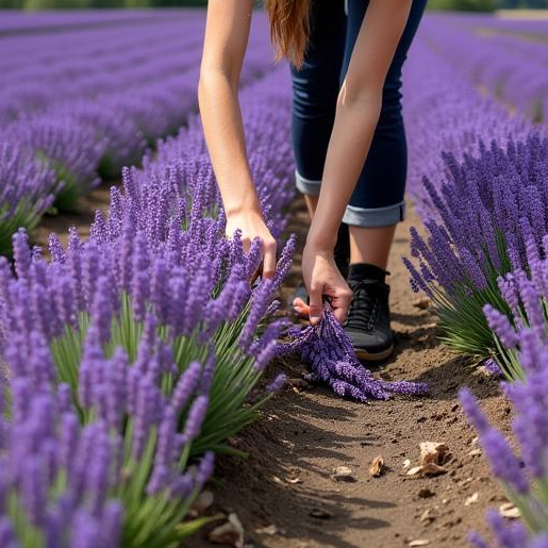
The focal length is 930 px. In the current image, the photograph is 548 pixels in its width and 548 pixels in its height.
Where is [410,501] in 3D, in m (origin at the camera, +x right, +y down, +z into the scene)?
(0.31, 0.50, 2.12)

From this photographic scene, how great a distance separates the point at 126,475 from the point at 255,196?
44.9 inches

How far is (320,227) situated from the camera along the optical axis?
2400 millimetres

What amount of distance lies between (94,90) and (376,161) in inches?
260

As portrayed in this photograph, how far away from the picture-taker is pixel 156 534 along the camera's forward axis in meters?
1.45

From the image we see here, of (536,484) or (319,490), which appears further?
(319,490)

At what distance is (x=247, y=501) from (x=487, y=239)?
1092mm

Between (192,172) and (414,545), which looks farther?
(192,172)

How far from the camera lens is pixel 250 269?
2173mm

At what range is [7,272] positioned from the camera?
1808 millimetres

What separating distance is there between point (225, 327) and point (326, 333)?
0.59m

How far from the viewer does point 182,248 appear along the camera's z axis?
84.9 inches

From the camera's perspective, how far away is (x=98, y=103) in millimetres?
7141

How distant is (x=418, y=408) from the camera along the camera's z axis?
2606 millimetres

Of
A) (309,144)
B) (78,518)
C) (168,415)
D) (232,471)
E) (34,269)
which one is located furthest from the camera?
(309,144)

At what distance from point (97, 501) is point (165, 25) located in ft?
97.6

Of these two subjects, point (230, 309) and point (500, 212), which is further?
point (500, 212)

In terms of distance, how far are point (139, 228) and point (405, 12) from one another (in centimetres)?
93

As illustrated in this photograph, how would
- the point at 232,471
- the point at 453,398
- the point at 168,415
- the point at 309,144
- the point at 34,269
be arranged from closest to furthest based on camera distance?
1. the point at 168,415
2. the point at 34,269
3. the point at 232,471
4. the point at 453,398
5. the point at 309,144

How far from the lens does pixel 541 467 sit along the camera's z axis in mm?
1345

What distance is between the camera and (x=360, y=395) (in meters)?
2.63

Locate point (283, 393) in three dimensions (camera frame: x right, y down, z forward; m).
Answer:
(0.03, 0.34, 2.72)

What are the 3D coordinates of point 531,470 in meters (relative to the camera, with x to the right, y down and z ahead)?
(0.37, 0.28, 1.36)
